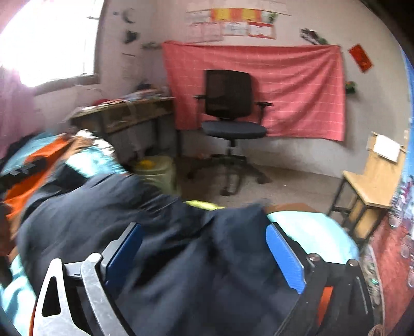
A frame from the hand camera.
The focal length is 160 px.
[request] Can you tell if the office chair @ [227, 108] is more than 1.9 feet away from the camera? Yes or no?
[reply] Yes.
[request] Does the cluttered table @ [124, 111] appear deeper in the image than the spot at [72, 129]? Yes or no?
[reply] Yes.
[request] Say the depth of the spot at [185, 59]. No need to be exact.
[reply] The spot at [185, 59] sits 4 feet from the camera.
[request] How far away does the spot at [221, 183] sit from the point where this was shot? No need to be exact.
[reply] The distance between the lens and the spot at [221, 183] is 4 feet.
[request] Which of the two, the spot at [228, 187] or the yellow-green bin @ [155, 168], is further from the camera?
[reply] Seen from the camera, of the spot at [228, 187] and the yellow-green bin @ [155, 168] the further one is the spot at [228, 187].
